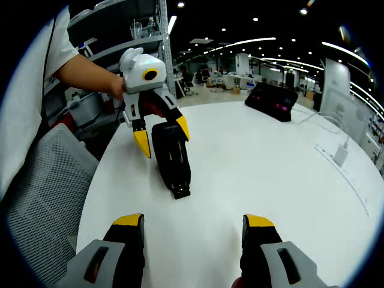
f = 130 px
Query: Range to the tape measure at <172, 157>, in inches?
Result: 6.4 inches
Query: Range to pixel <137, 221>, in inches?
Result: 3.2 inches
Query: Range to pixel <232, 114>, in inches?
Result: 16.4 inches
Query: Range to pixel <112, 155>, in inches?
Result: 11.2 inches
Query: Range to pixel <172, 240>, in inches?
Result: 4.8 inches
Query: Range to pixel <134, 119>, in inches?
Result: 8.0 inches
